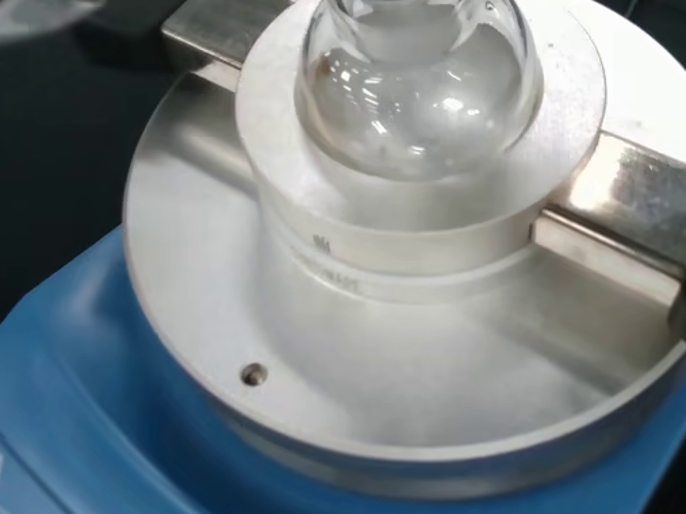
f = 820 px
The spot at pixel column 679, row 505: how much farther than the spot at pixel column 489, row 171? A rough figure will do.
0.08 metres
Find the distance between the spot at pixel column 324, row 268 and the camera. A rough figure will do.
0.18 metres
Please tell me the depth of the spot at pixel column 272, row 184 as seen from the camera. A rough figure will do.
0.17 metres
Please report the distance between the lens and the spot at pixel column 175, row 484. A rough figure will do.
0.19 metres
